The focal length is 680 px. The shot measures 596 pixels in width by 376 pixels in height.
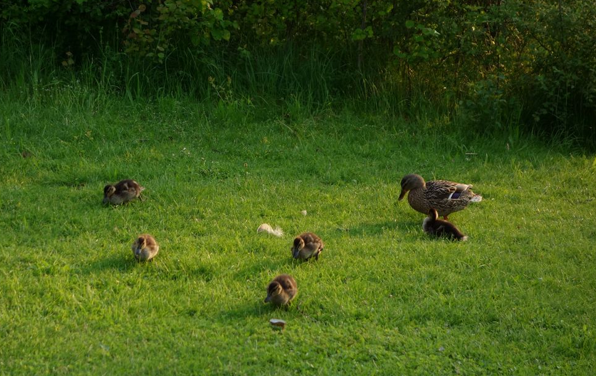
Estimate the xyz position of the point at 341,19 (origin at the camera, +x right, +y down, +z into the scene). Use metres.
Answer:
(0.83, -3.22, 12.92)

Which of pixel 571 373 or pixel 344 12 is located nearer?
pixel 571 373

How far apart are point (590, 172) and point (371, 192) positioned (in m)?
3.54

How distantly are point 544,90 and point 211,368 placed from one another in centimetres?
841

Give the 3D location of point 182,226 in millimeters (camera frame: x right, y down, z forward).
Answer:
(-1346, 449, 7874)

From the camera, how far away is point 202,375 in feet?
16.6

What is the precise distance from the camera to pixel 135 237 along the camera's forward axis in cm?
748

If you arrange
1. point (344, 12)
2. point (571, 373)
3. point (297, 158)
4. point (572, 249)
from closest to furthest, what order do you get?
point (571, 373) → point (572, 249) → point (297, 158) → point (344, 12)

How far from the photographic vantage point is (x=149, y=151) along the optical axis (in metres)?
10.2

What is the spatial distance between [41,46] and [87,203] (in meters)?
4.99

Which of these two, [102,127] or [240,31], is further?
[240,31]

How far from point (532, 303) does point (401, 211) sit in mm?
2739

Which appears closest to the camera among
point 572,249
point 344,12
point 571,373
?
point 571,373

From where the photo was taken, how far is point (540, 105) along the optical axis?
459 inches

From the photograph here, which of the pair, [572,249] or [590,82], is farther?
[590,82]

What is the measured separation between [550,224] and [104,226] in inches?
208

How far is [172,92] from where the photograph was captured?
12.1 m

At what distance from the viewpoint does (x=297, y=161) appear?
33.6ft

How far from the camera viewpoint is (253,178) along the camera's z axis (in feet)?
31.1

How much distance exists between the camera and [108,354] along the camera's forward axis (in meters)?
5.25

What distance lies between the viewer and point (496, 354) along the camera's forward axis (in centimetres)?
543

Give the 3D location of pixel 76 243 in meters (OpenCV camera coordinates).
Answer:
(-2.37, 0.60, 7.25)

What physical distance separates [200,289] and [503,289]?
2.88m
